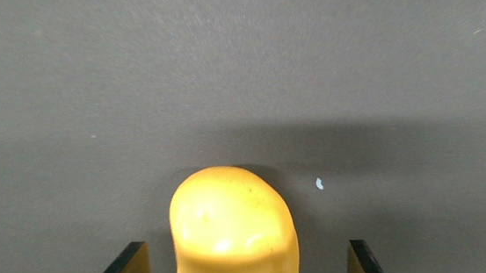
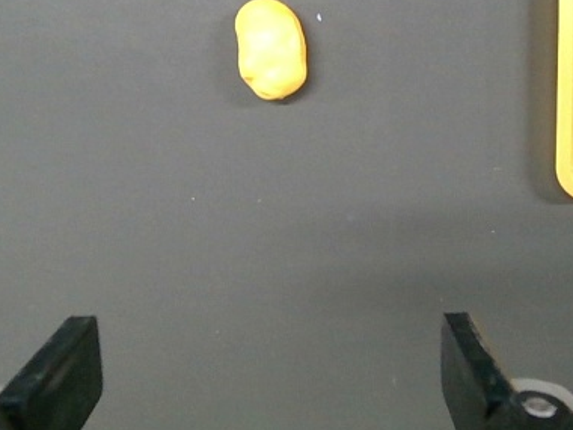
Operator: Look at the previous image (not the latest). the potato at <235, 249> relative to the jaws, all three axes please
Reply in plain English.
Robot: Shift 0.5 cm to the left, 1.4 cm up and 1.7 cm back.
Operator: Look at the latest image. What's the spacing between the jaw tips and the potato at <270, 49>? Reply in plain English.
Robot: The fingertips are 38.8 cm from the potato at <270, 49>.
